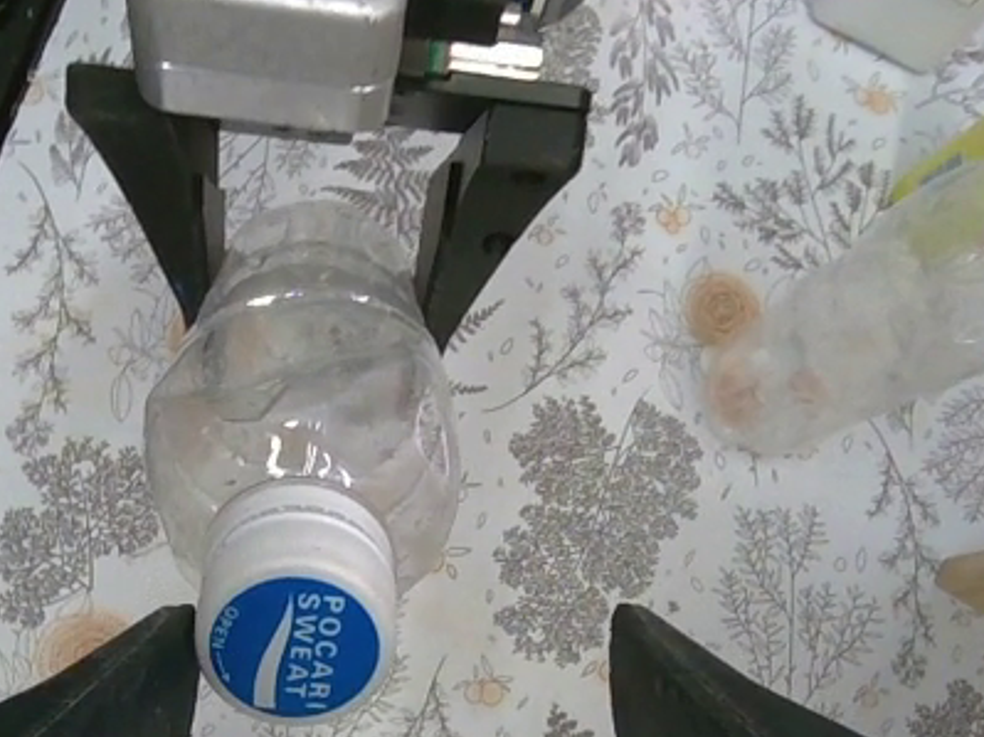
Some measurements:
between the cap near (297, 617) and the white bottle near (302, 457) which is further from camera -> I think the white bottle.
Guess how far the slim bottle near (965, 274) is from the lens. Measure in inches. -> 11.5 in or so.
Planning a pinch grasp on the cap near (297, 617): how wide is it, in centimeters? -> Around 2.8 cm across.
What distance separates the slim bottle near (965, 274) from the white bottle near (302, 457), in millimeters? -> About 235 mm, straight-line.
